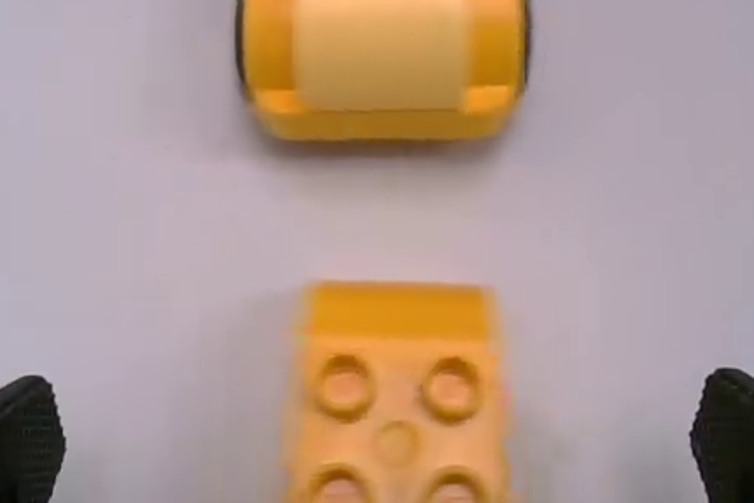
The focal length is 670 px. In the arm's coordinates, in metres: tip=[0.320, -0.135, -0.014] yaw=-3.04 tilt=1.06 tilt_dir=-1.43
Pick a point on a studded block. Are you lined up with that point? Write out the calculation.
Studded block: at (396, 439)
Going straight down, the gripper lands at: (380, 413)
Offset right in the image ≈ 0.002 m
Offset up in the image ≈ -0.003 m
Image right, in the arm's axes = (cos(yaw), sin(yaw)) = (cos(-3.04), sin(-3.04)) = (-0.995, -0.101)
Image up, in the arm's axes = (-sin(yaw), cos(yaw)) = (0.101, -0.995)
Move = offset right × image right + offset up × image up = 0.002 × (-0.995, -0.101) + (-0.003) × (0.101, -0.995) = (-0.002, 0.003) m
New position = tip + move = (0.320, -0.135) + (-0.002, 0.003) = (0.318, -0.132) m
Length of the move = √((-0.002)² + 0.003²) = 0.004 m
Lined up (within 0.02 m)? 0.004 < 0.02, so yes
